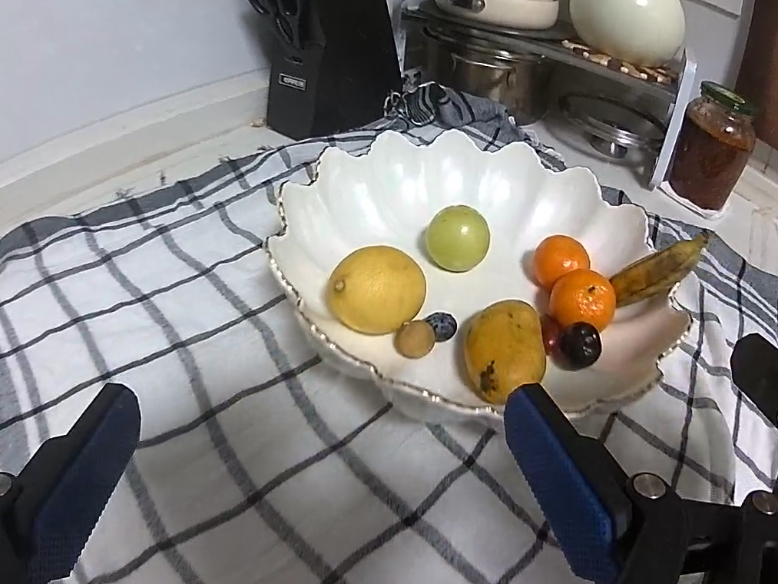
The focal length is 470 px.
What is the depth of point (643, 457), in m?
0.223
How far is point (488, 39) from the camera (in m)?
0.525
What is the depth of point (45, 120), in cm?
41.0
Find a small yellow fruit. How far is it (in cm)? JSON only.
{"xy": [375, 290], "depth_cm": 26.6}
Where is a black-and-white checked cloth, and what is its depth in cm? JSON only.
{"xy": [295, 558], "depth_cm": 19.6}
